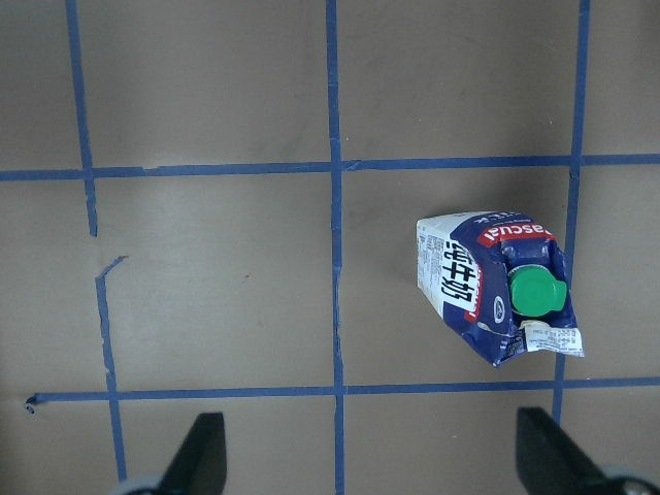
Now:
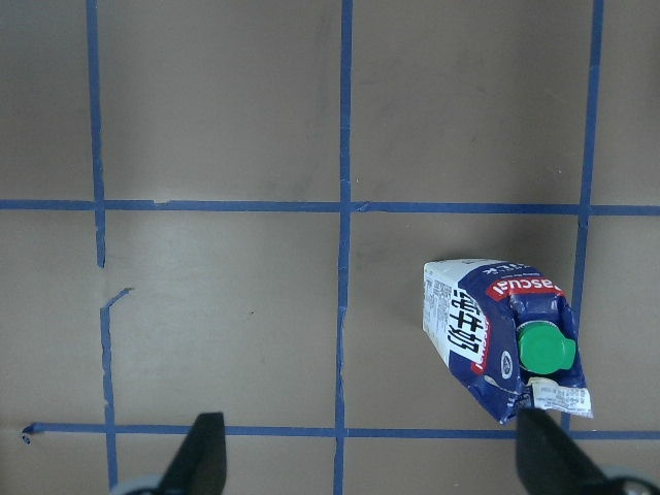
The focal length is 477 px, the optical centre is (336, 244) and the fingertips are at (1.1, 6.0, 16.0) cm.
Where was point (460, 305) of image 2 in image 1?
[453, 256]
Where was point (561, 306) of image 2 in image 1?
[552, 250]
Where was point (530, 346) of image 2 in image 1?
[522, 289]
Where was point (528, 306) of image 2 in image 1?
[519, 251]
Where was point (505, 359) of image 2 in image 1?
[498, 304]
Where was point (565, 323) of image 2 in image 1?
[556, 266]
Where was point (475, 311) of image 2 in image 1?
[468, 261]
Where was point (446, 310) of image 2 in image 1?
[439, 263]
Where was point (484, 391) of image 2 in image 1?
[477, 337]
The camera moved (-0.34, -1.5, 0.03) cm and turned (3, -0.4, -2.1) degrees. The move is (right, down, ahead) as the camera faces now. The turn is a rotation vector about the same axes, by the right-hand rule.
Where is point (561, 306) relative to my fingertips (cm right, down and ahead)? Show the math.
Match in image 1: (552, 250)
Lens distortion: small
Corrected for the turn = (552, 250) rotated by (-3, 0.4, 2.1) degrees = (556, 283)
Shift in y = 283 - 306 = -23 px
Pixels from centre = 283 - 244 = 39 px
Depth = (focal length * move down - pixels from centre * move ahead) / shift = (477 * (-1.5) - 39 * 0.03) / (-23) = (-715.5 - 1.17) / (-23) = -716.67 / (-23) = 31.2 cm
Right of the camera = (x - centre x) * depth / focal length = (561 - 336) * 31.2 / 477 = 14.7 cm
Down from the camera = (y - centre y) * depth / focal length = (306 - 244) * 31.2 / 477 = 4.1 cm
From the fingertips = (right, down, depth) - fingertips = (14.7, 4.1, 31.2) - (1.1, 6.0, 16.0) = (13.6, -1.9, 15.2) cm
Is that point where the fingertips would close? no
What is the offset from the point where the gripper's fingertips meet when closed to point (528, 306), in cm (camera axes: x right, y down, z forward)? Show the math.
Match in image 1: (519, 251)
Lens distortion: small
Corrected for the turn = (519, 251) rotated by (-3, 0.4, 2.1) degrees = (522, 283)
Shift in y = 283 - 306 = -23 px
Pixels from centre = 283 - 244 = 39 px
Depth = (focal length * move down - pixels from centre * move ahead) / shift = (477 * (-1.5) - 39 * 0.03) / (-23) = (-715.5 - 1.17) / (-23) = -716.67 / (-23) = 31.2 cm
Right of the camera = (x - centre x) * depth / focal length = (528 - 336) * 31.2 / 477 = 12.6 cm
Down from the camera = (y - centre y) * depth / focal length = (306 - 244) * 31.2 / 477 = 4.1 cm
From the fingertips = (right, down, depth) - fingertips = (12.6, 4.1, 31.2) - (1.1, 6.0, 16.0) = (11.5, -1.9, 15.2) cm
Is that point where the fingertips would close? no
